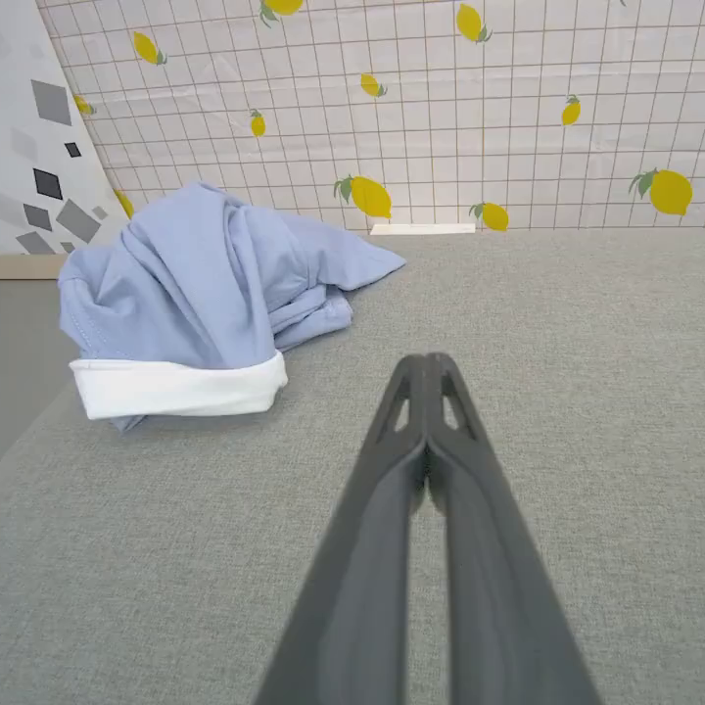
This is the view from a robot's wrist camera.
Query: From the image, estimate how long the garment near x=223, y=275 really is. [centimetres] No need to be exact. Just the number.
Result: 23
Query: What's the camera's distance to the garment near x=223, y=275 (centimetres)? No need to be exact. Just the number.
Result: 28
